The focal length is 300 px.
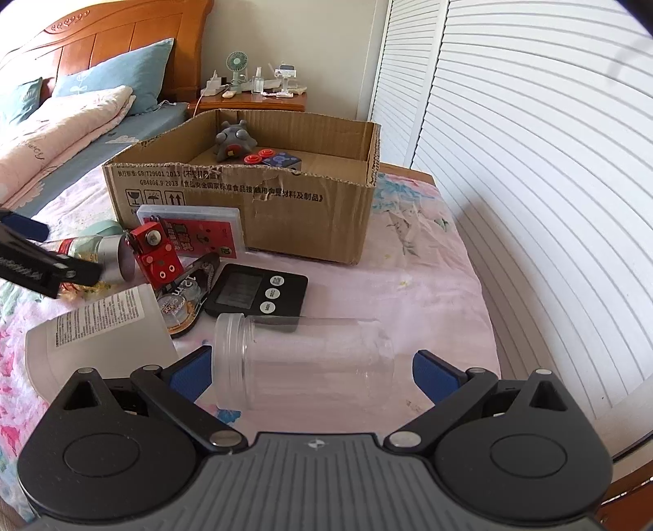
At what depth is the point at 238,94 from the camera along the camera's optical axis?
112.5cm

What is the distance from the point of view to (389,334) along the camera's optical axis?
0.210 meters

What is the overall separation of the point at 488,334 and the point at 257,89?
1358mm

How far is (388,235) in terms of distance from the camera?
301 millimetres

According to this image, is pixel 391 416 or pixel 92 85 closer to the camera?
pixel 391 416

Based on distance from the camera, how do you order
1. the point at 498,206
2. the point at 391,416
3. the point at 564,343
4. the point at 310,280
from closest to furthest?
the point at 391,416 < the point at 310,280 < the point at 564,343 < the point at 498,206

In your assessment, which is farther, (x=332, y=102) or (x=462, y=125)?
(x=332, y=102)

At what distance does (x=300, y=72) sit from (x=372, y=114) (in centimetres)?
41.4

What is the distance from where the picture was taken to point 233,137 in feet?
1.186

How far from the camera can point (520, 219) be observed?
0.358 m

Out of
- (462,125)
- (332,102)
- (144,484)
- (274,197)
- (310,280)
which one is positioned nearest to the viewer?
(144,484)

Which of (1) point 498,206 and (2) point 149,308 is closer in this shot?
(2) point 149,308

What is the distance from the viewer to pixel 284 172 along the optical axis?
20.8 cm

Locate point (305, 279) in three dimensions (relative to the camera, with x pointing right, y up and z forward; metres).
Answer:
(-0.008, 0.000, 0.235)

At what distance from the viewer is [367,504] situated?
0.039 metres

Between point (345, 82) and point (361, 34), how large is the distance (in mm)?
281

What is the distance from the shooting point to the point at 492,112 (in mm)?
396

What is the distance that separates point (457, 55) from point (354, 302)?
62.1 cm

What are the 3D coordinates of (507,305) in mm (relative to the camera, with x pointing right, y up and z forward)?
(280, -38, 384)

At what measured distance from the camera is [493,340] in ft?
0.705

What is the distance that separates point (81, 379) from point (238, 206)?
187mm

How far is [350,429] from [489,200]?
0.441 m

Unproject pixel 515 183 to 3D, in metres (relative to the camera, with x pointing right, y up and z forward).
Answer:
(0.294, 0.142, 0.364)
